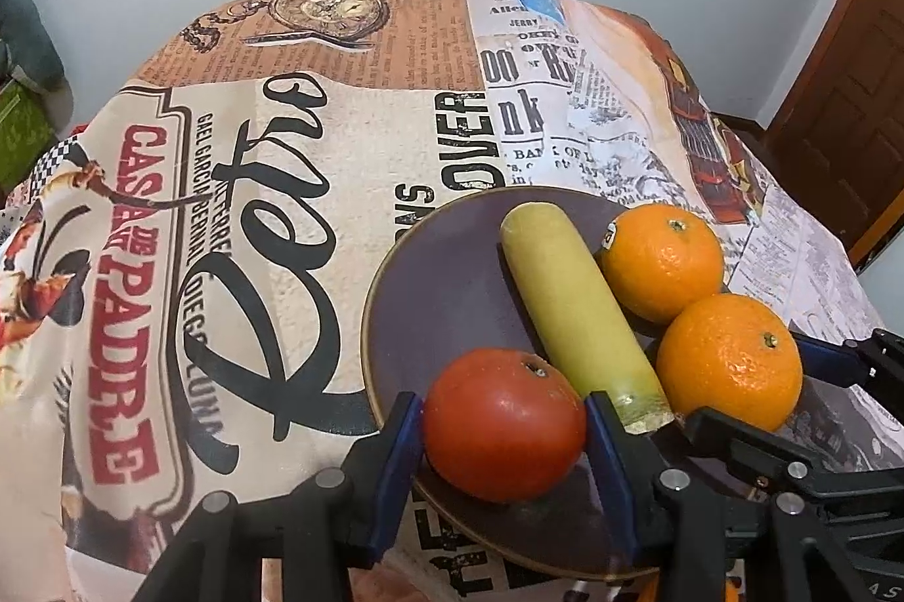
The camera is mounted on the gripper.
Between the red tomato located at (x=503, y=421) and the plate located at (x=441, y=298), the distance is 3.3 inches.
The width of the red tomato located at (x=503, y=421) is 1.8 inches.
Of the plate located at (x=441, y=298) and the red tomato located at (x=503, y=421), the one sitting further away is the plate.
Looking through the camera, the orange located at (x=729, y=357) is about 5.2 inches away.
